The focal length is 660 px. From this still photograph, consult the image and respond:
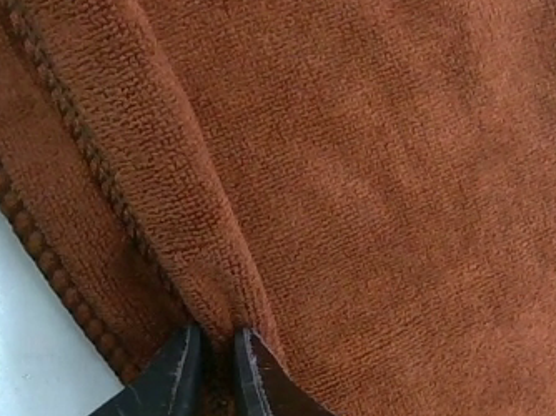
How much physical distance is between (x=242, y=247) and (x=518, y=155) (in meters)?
0.076

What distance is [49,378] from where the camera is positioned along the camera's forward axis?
13.8 centimetres

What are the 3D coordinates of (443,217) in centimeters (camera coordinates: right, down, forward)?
(4.0, 0.3, 16.2)

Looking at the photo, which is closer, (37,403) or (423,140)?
(37,403)

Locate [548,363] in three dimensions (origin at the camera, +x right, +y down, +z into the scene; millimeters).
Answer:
(72, 42, 179)

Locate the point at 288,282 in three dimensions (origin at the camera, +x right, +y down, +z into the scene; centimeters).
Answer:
(0.2, 1.7, 15.0)

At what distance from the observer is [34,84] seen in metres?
0.127

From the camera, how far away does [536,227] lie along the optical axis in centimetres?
17.2

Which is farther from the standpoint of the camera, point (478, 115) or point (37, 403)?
point (478, 115)

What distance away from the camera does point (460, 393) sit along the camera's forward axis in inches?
6.67

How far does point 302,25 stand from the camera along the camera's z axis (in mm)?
144

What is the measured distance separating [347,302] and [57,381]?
0.226 ft

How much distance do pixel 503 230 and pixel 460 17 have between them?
0.053 meters

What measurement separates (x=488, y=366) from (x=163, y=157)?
0.333ft

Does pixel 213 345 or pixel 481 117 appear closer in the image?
pixel 213 345

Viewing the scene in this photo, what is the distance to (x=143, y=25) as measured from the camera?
5.02 inches

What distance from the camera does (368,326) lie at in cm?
15.8

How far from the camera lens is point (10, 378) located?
0.135 metres

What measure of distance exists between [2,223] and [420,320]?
0.100 metres

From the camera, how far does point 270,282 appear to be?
149 mm

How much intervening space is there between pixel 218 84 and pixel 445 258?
0.070 metres
